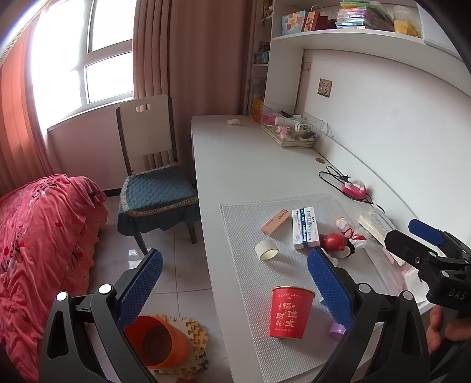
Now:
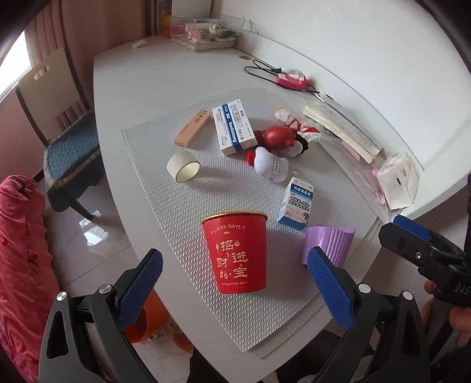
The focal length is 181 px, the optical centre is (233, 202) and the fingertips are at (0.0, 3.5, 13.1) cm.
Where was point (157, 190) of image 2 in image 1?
[242, 260]
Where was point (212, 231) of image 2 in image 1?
[280, 295]
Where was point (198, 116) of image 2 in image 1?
[281, 214]
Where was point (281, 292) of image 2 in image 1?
[309, 349]
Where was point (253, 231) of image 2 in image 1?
[304, 301]
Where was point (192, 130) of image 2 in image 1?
[276, 224]
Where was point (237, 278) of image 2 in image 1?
[287, 326]
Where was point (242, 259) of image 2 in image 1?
[293, 316]
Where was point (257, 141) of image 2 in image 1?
[319, 243]
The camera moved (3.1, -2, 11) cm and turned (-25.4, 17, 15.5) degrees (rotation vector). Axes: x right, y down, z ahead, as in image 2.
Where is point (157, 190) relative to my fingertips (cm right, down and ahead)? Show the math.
Same point in image 1: (242, 260)
Lens distortion: too large to triangulate
Estimated depth: about 24.0 cm
Right of the camera: about -10.8 cm
Down from the camera: about -1.7 cm
Offset = (right, down, depth) - fingertips = (-10.8, -1.7, 24.0) - (0.0, 3.5, 13.1) = (-10.8, -5.2, 10.9) cm
Between the fingers? no
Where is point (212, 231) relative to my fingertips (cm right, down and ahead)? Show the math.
Same point in image 1: (280, 295)
Lens distortion: too large to triangulate
Estimated depth: about 17.6 cm
Right of the camera = (x - centre x) * depth / focal length = (212 - 233) * 17.6 / 181 = -2.0 cm
Down from the camera = (y - centre y) * depth / focal length = (231 - 202) * 17.6 / 181 = 2.8 cm
Offset = (right, down, depth) - fingertips = (-2.0, 2.8, 17.6) - (0.0, 3.5, 13.1) = (-2.0, -0.7, 4.5) cm
Between the fingers? no
